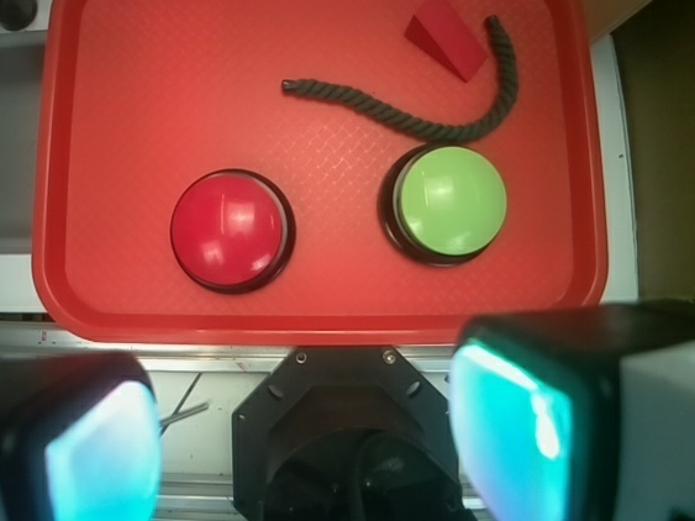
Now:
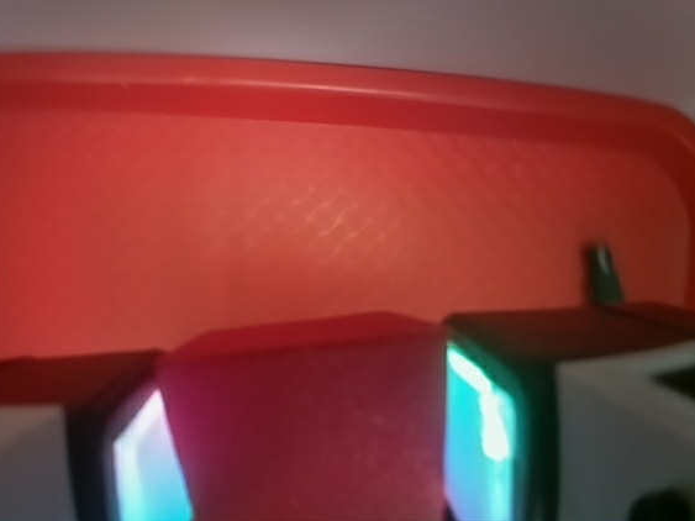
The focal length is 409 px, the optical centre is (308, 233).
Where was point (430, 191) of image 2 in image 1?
[409, 2]
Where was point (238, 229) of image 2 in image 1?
[317, 25]
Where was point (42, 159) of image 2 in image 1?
[215, 1]
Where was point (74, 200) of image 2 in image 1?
[233, 19]
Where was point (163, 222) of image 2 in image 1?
[279, 26]
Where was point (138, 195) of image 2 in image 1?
[265, 14]
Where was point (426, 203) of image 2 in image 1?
[408, 7]
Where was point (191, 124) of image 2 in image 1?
out of view
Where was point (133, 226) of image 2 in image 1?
[264, 29]
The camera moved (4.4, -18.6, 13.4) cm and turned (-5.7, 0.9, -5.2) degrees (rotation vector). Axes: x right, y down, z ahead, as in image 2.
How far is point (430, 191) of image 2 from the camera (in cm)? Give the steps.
In image 1: (409, 2)
Lens distortion: small
Without the rotation = (409, 2) rotated by (5.7, -0.9, 5.2) degrees = (432, -43)
Disparity in y = -43 - 191 = -234 px
Pixels from centre = -43 - 233 = -276 px
Depth = (focal length * move down - pixels from centre * move ahead) / disparity = (409 * (-18.6) - (-276) * 13.4) / (-234) = (-7607.4 - (-3698.4)) / (-234) = -3909 / (-234) = 16.7 cm
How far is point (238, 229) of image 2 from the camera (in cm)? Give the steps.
In image 1: (317, 25)
Lens distortion: small
Without the rotation = (317, 25) rotated by (5.7, -0.9, 5.2) degrees = (333, -27)
Disparity in y = -27 - 229 = -256 px
Pixels from centre = -27 - 233 = -260 px
Depth = (focal length * move down - pixels from centre * move ahead) / disparity = (409 * (-18.6) - (-260) * 13.4) / (-256) = (-7607.4 - (-3484)) / (-256) = -4123.4 / (-256) = 16.1 cm
